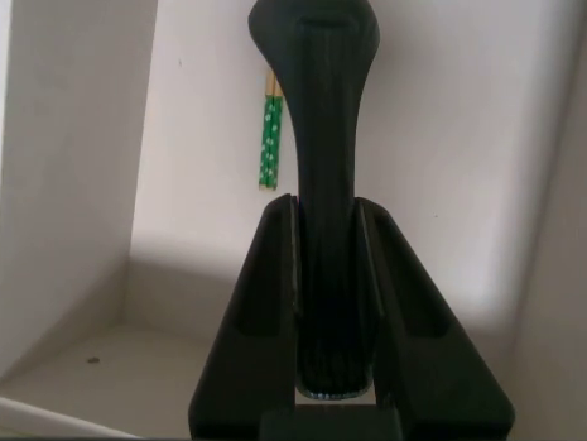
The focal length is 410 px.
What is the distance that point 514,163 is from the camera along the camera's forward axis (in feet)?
1.021

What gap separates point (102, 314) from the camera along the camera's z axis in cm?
33.5

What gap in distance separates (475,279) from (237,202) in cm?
20.3

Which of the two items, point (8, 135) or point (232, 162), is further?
point (232, 162)

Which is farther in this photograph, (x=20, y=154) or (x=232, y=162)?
(x=232, y=162)

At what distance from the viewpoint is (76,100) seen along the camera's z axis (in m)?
0.272

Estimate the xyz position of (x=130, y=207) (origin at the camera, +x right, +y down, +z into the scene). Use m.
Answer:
(-0.141, -0.011, 0.354)

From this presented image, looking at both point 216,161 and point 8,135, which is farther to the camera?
point 216,161

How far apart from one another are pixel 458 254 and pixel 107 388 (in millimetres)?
271

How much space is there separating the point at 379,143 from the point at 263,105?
0.327ft

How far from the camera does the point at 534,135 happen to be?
30.8 centimetres

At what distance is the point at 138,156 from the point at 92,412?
0.203 m

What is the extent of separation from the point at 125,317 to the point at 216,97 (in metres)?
0.209

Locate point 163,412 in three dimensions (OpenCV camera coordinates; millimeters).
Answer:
(-81, 119, 253)

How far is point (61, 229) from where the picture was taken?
27.7cm

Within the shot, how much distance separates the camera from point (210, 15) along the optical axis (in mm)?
339

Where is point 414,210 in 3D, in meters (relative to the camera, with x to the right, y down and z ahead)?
(0.096, -0.008, 0.325)

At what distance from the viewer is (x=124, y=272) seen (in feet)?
1.178

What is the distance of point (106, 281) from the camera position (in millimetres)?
336

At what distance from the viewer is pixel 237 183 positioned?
348mm
